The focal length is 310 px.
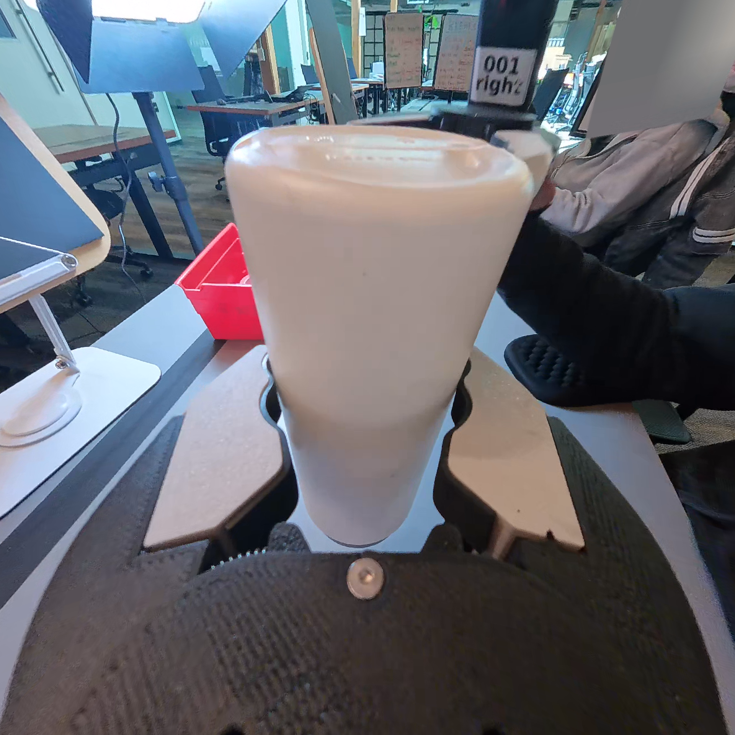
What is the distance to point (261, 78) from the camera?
421.7cm

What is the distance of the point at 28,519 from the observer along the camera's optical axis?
288mm

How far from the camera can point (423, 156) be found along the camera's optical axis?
68 mm

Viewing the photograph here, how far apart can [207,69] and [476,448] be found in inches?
164.97

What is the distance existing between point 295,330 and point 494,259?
4.8 centimetres

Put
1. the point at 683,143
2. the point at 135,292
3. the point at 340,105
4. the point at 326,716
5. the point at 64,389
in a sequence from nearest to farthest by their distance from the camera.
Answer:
the point at 326,716 < the point at 64,389 < the point at 683,143 < the point at 340,105 < the point at 135,292

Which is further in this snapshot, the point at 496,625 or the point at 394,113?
the point at 394,113

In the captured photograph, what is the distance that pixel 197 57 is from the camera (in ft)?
14.531

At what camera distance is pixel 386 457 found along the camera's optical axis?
0.105 m

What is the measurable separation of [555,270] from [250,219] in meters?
0.311

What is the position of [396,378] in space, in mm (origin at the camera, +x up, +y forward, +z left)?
(-3, 80, -8)

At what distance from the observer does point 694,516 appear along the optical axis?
0.286 metres

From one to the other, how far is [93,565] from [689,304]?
0.448m

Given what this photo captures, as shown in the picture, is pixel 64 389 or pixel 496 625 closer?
pixel 496 625

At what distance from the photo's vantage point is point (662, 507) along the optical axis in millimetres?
297

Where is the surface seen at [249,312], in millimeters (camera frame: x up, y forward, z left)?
(77, 429, 165)

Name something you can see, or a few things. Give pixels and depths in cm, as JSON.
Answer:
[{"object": "white bottle", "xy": [374, 318], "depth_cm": 6.7}]

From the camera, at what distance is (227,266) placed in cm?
52.2
